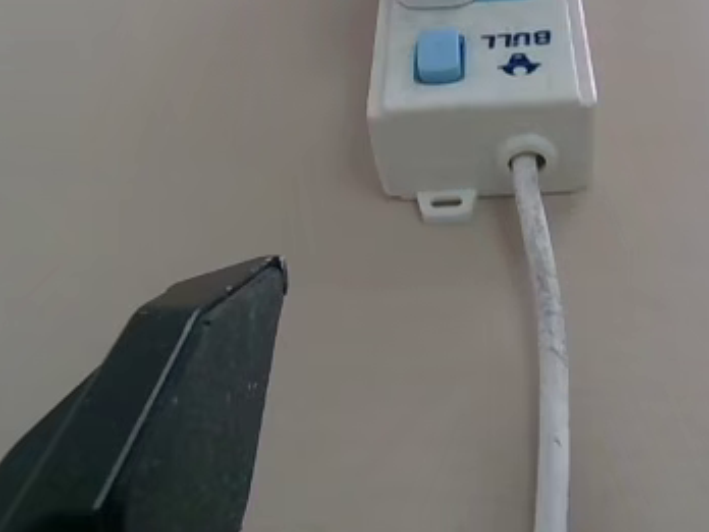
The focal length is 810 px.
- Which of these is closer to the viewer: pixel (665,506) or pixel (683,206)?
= pixel (665,506)
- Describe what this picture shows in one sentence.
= A dark gripper finger is near the end of a white BULL power strip with a blue switch and a white cable, on a plain pale surface.
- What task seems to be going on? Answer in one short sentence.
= The gripper seems to be working near a power strip, perhaps to press its switch, but the exact task isn't clear.
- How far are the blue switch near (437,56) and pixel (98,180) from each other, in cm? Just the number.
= 11.0
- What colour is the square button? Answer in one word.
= Blue
